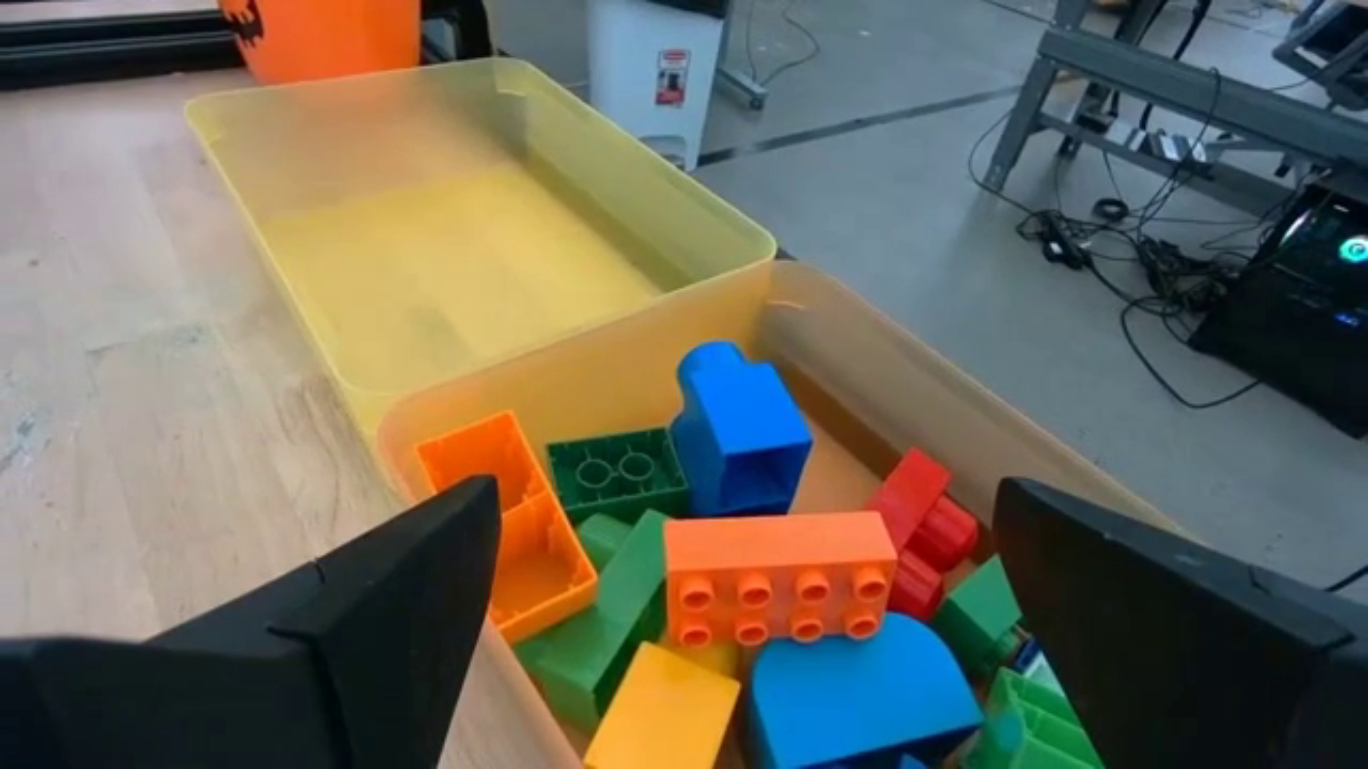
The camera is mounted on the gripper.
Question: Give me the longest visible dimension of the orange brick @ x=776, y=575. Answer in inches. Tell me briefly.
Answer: around 2.4 inches

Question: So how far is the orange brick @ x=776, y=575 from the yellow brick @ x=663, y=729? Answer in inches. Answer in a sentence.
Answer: I'd say 2.0 inches.

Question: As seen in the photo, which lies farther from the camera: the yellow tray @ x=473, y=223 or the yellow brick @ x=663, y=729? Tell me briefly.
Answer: The yellow tray, I'd say.

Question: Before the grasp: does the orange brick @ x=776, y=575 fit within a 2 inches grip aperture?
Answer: Yes.

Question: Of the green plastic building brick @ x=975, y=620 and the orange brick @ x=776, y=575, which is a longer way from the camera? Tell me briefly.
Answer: The green plastic building brick, by depth.

